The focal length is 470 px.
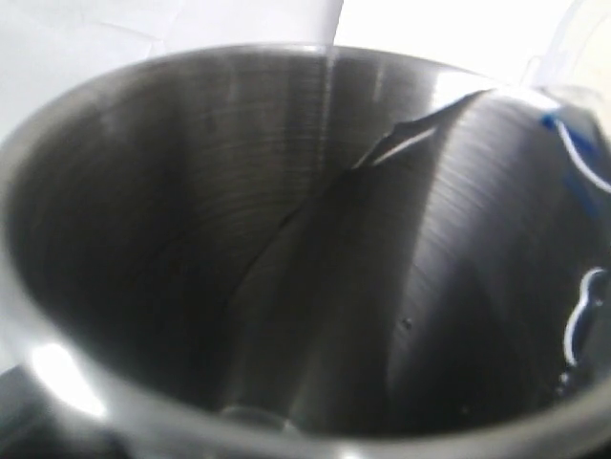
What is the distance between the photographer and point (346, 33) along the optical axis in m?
0.519

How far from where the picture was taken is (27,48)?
1.163ft

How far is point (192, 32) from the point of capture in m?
0.438

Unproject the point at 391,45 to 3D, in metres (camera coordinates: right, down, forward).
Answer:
(0.084, -0.154, 0.450)

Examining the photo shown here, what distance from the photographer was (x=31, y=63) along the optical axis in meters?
0.356

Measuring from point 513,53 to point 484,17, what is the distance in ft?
0.165

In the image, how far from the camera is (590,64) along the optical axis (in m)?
0.292

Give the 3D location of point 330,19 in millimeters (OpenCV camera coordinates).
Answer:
(31, -216, 544)

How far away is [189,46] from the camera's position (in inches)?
17.15

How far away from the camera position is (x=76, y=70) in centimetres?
37.6

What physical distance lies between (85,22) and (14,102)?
0.087 metres

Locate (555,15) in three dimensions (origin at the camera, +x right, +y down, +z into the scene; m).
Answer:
(0.171, -0.130, 0.323)

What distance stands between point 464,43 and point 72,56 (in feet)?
1.021

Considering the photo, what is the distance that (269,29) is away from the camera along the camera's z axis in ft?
1.610

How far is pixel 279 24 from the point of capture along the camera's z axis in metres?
0.499
